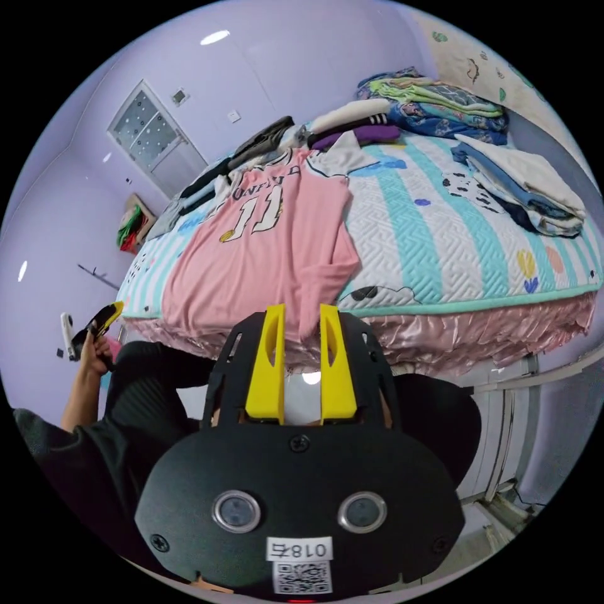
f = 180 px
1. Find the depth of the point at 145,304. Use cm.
That's 39.6 cm.
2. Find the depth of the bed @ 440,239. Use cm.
That's 17.6 cm.
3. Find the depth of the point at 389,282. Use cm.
That's 19.6 cm.
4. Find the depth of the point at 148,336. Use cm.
That's 49.8 cm.
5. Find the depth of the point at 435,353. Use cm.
That's 26.3 cm.
